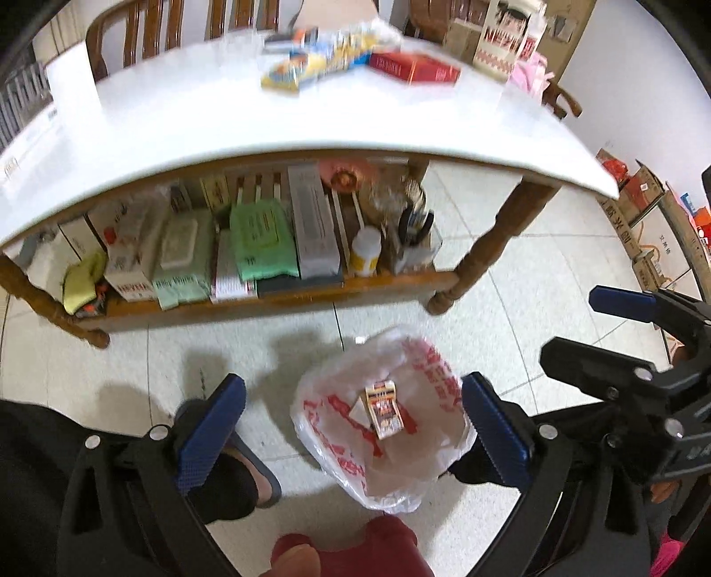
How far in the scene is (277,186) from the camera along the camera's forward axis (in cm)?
57.4

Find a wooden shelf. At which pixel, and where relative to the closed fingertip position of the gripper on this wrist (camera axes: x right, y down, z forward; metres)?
(295,298), offset (-0.100, -0.035, 0.332)

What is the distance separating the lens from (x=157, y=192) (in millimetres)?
399

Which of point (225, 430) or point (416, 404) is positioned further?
point (416, 404)

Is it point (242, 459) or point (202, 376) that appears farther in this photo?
point (202, 376)

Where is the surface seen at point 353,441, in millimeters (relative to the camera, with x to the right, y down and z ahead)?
(-1, 271, 468)

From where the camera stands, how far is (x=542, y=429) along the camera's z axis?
6.3cm

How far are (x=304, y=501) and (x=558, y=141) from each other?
2.449 feet

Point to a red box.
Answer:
[413,67]

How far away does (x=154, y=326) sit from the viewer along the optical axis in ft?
1.830

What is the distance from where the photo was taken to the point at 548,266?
844 mm

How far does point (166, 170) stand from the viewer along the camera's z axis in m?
0.125

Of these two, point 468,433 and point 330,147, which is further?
point 468,433

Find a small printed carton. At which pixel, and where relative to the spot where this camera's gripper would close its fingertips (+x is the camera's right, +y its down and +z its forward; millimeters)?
(384, 411), offset (63, 194, 387)

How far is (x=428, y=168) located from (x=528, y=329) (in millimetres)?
707

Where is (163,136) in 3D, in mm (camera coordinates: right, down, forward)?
(-129, -110, 127)

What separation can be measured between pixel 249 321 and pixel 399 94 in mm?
561

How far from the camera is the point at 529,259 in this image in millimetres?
837

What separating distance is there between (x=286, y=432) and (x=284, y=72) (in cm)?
59.0

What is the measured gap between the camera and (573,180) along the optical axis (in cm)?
19.0
